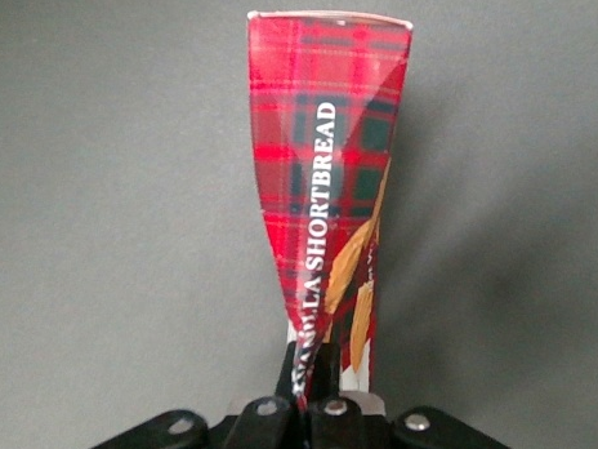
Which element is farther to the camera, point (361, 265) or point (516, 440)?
point (516, 440)

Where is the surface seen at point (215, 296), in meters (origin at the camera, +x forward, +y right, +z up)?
(0.274, -0.044, -0.038)

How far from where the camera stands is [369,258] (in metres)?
0.147

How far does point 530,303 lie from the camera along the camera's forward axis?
0.816ft

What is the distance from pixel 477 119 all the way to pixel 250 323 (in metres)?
0.159

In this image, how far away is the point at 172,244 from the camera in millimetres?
274

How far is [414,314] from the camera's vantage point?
0.850ft

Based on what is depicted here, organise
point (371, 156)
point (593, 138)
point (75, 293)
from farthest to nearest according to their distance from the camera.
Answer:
1. point (75, 293)
2. point (593, 138)
3. point (371, 156)

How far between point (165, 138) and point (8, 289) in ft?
0.406

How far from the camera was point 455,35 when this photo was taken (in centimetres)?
23.7

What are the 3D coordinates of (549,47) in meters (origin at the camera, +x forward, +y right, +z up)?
(0.230, 0.123, 0.087)

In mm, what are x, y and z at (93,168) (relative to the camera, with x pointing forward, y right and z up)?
(276, -109, 30)

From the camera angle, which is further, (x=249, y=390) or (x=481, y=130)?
(x=249, y=390)

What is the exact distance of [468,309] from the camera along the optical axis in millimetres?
254

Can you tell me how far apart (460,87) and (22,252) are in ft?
0.821

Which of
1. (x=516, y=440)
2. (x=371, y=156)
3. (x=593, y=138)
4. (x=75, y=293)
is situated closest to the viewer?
(x=371, y=156)

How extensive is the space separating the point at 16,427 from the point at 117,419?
0.060 metres

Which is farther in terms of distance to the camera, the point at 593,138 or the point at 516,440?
the point at 516,440

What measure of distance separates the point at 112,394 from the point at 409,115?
0.222 meters

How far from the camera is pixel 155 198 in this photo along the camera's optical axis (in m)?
0.273

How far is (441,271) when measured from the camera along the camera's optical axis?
254 mm

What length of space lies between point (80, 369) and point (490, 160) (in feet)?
0.817

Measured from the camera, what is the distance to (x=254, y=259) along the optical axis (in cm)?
26.8
